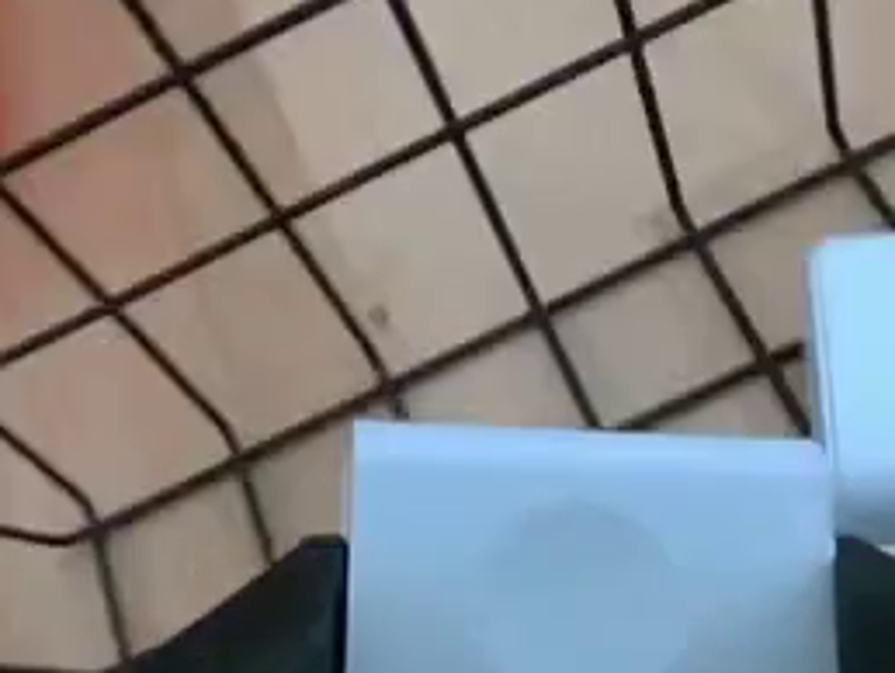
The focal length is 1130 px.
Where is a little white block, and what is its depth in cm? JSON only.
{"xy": [591, 570], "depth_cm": 9.5}
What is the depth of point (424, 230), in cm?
19.6
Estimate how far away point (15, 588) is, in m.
0.189
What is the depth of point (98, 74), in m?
0.226
